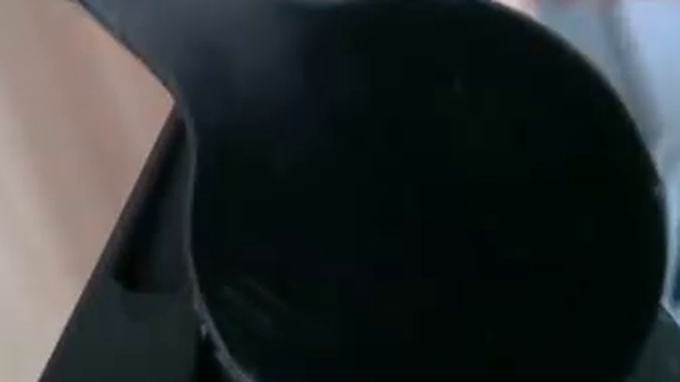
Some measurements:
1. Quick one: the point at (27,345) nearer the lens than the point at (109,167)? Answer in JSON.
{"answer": true}
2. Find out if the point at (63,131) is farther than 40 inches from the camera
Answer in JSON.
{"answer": false}
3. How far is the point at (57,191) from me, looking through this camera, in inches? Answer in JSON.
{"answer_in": 17.6}
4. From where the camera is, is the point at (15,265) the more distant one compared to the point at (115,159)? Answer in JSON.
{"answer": false}
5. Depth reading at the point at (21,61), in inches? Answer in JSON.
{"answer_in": 17.1}
